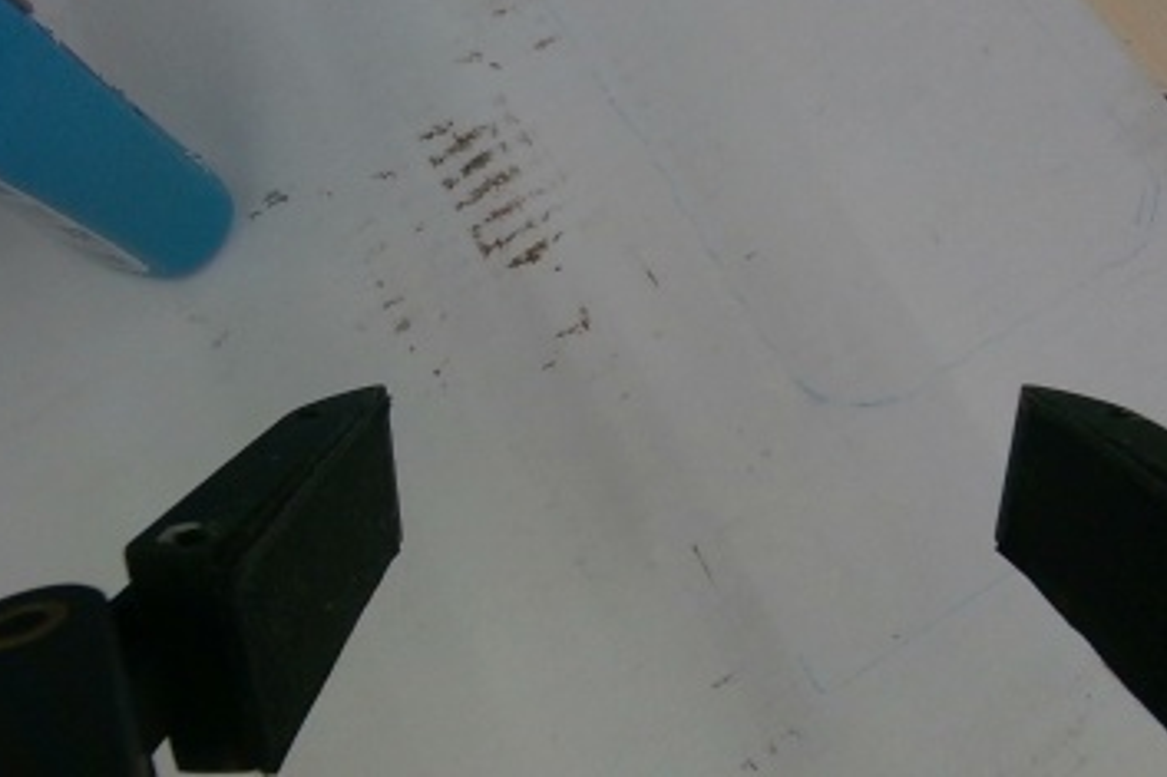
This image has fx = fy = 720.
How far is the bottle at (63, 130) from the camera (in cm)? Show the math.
Actual span ~ 4.0 cm
Edges: (7, 193), (106, 82)
Apparent span = sqrt((106 - 7)**2 + (193 - 82)**2) = 149 px
Depth = focal length * actual span / apparent span = 720 * 4.0 / 149 = 19.3 cm
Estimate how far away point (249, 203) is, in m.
0.280
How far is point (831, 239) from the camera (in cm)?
28.1
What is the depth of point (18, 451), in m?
0.258
